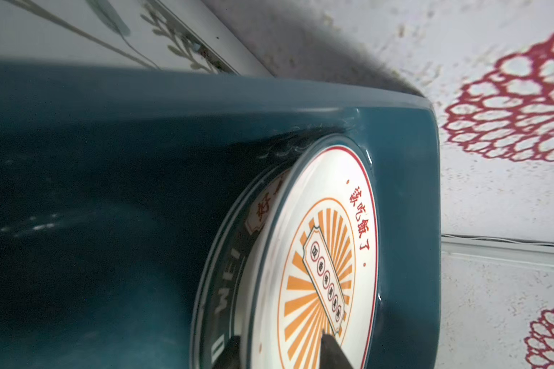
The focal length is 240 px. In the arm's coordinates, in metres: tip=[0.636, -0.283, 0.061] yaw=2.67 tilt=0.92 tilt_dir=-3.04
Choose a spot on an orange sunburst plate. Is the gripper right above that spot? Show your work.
Orange sunburst plate: pixel (335, 257)
Spot straight below the gripper: (270, 344)
Offset right in the picture ≈ 0.075 m
Offset up in the picture ≈ 0.019 m
Picture right, in the arm's axes = (cos(yaw), sin(yaw)) = (cos(2.67), sin(2.67)) = (-0.891, 0.454)
Picture up, in the arm's axes = (-sin(yaw), cos(yaw)) = (-0.454, -0.891)
Move = offset right × picture right + offset up × picture up = 0.075 × (-0.891, 0.454) + 0.019 × (-0.454, -0.891) = (-0.075, 0.017) m
Target = tip + move = (0.636, -0.283) + (-0.075, 0.017) = (0.561, -0.266) m
Distance to move = √((-0.075)² + 0.017²) = 0.077 m
Lined up (within 0.02 m)? 0.077 ≥ 0.02, so no
